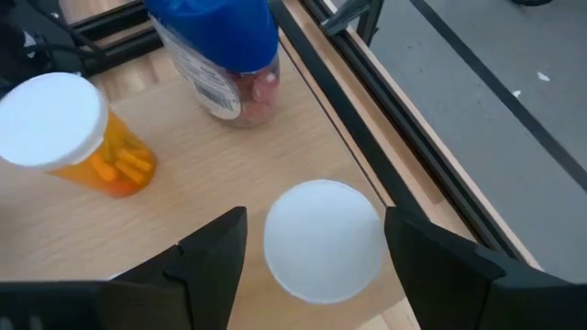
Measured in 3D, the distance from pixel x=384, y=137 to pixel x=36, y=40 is 42.6 cm.
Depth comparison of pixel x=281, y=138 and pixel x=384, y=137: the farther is pixel x=384, y=137.
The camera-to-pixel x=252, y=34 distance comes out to 12.8 cm.
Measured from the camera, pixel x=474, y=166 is 124.8 cm away.
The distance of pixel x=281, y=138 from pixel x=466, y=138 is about 134.6 cm.
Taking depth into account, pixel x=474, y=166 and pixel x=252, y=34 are 137.5 cm apart.
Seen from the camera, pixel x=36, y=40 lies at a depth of 34.3 cm.
